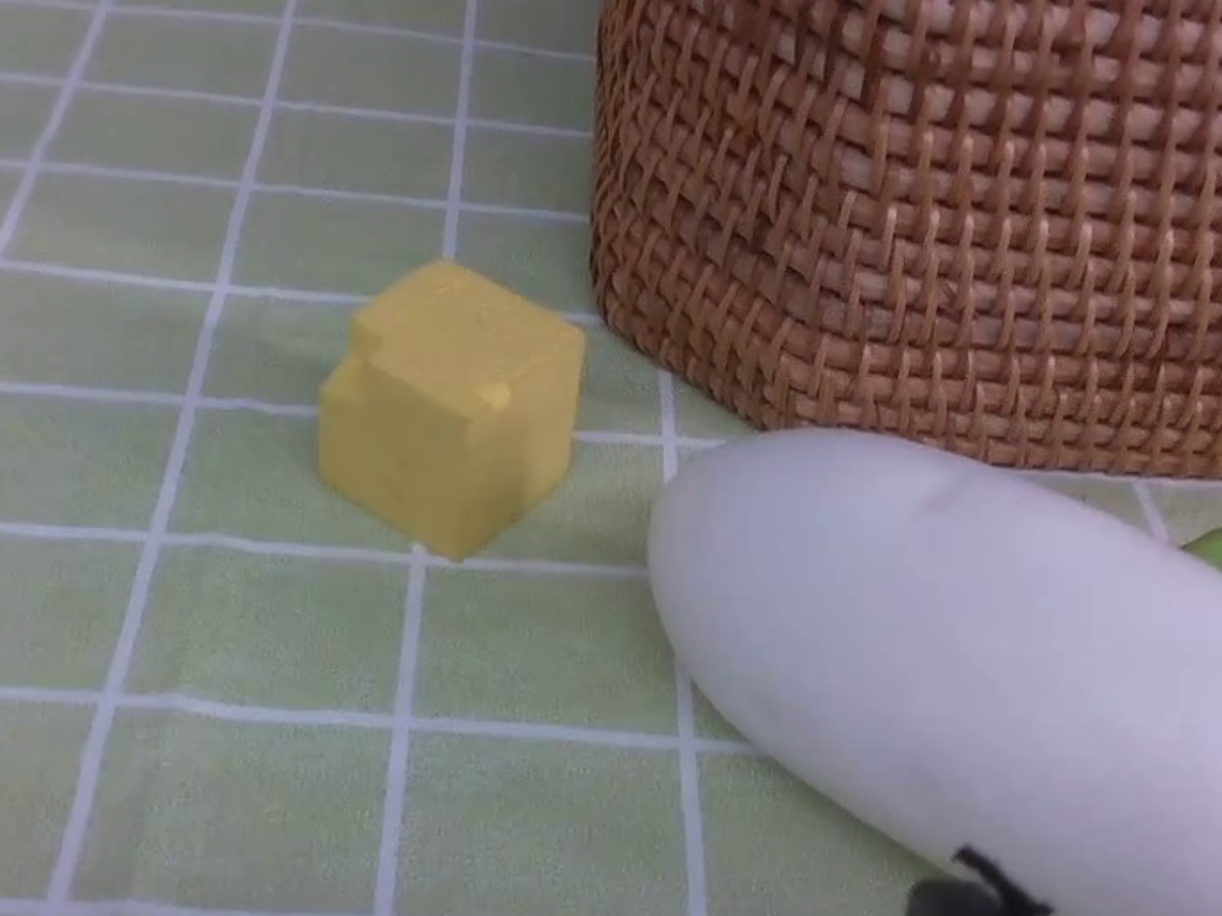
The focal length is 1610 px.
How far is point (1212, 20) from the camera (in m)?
0.256
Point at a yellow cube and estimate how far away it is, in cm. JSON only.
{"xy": [453, 385], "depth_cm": 26.8}
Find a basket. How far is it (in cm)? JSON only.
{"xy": [1097, 197], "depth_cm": 27.6}
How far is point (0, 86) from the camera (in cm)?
39.0
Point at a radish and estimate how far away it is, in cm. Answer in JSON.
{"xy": [993, 668], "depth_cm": 21.5}
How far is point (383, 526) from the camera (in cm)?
29.3
